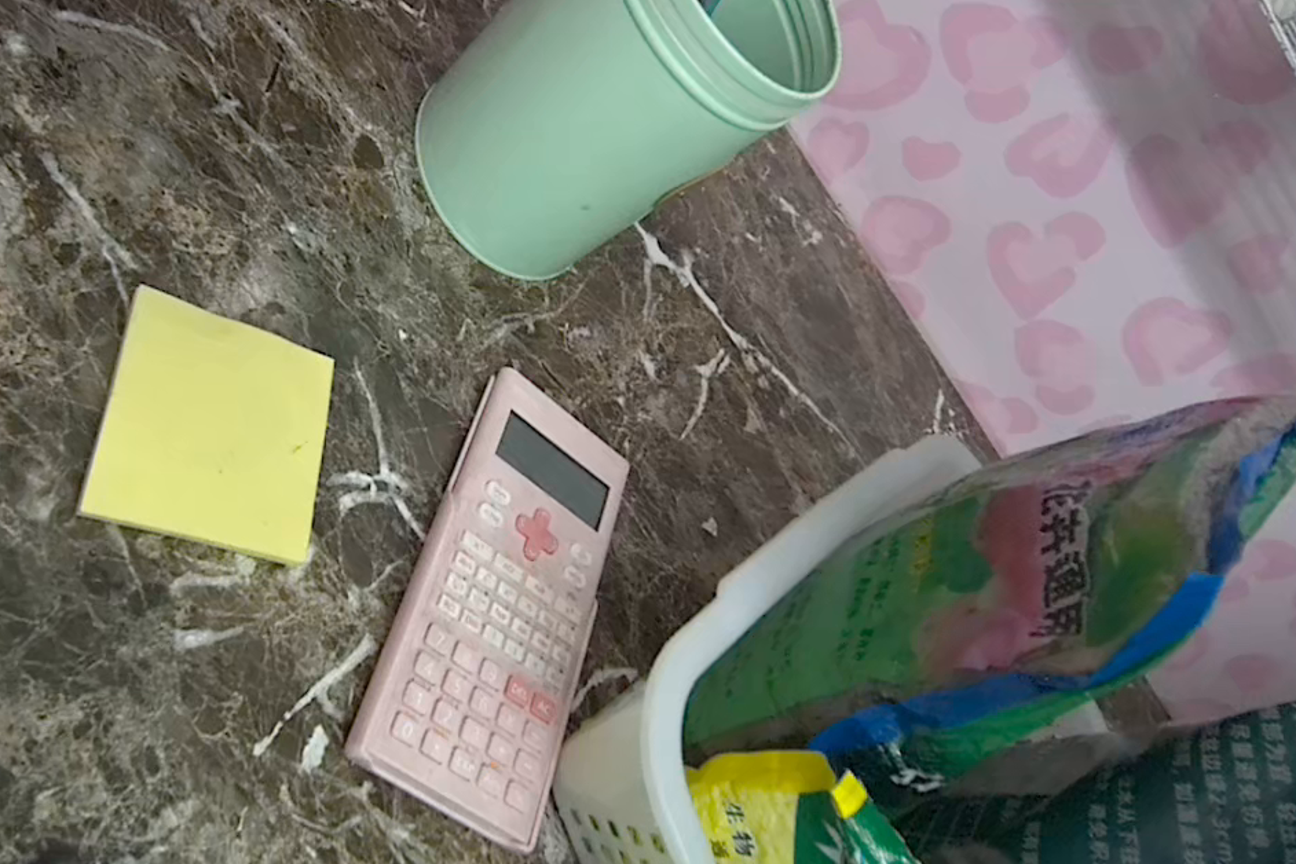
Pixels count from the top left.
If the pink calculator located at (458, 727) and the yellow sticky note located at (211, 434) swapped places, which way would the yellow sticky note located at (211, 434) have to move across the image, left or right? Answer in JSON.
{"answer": "right"}

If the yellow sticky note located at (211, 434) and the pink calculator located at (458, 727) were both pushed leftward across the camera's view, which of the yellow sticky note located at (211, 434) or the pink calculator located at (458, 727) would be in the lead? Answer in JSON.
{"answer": "the yellow sticky note"}

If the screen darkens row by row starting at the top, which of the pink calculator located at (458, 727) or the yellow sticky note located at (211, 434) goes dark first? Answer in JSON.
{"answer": "the yellow sticky note"}

